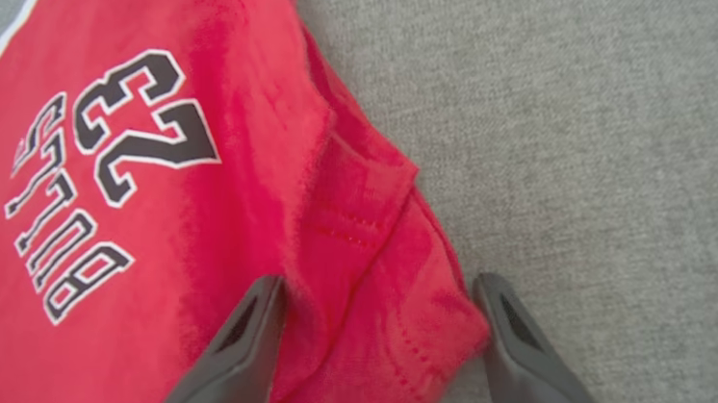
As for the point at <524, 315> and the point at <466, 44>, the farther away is the point at <466, 44>.
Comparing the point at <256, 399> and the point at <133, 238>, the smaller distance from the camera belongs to the point at <256, 399>.
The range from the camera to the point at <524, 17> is 11.3 centimeters.
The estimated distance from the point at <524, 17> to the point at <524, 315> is 7.2 centimeters.
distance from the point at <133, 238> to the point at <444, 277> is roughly 6.7 centimeters
